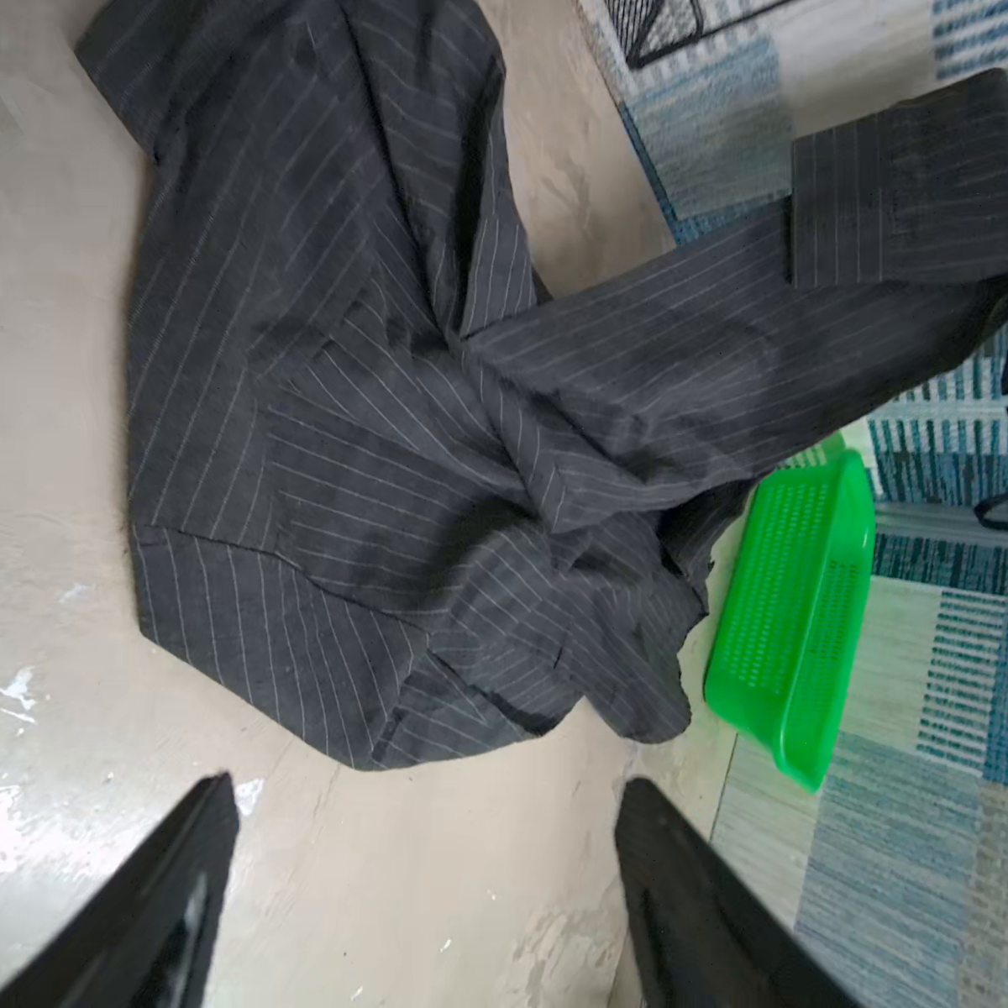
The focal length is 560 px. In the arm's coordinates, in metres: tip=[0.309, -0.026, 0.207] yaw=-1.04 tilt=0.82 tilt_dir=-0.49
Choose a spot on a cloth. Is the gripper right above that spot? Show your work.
Cloth: at (443, 477)
Where the gripper would land: (101, 588)
Gap right in the picture ≈ 0.192 m
Gap up in the picture ≈ 0.038 m
Picture right, in the arm's axes = (cos(yaw), sin(yaw)) = (cos(-1.04), sin(-1.04)) = (0.506, -0.862)
Picture up, in the arm's axes = (-sin(yaw), cos(yaw)) = (0.862, 0.506)
Move = gap right × picture right + gap up × picture up = 0.192 × (0.506, -0.862) + 0.038 × (0.862, 0.506) = (0.130, -0.146) m
Target = tip + move = (0.309, -0.026) + (0.130, -0.146) = (0.439, -0.172) m
Length of the move = √(0.130² + (-0.146)²) = 0.195 m
Lined up (within 0.02 m)? 0.195 ≥ 0.02, so no
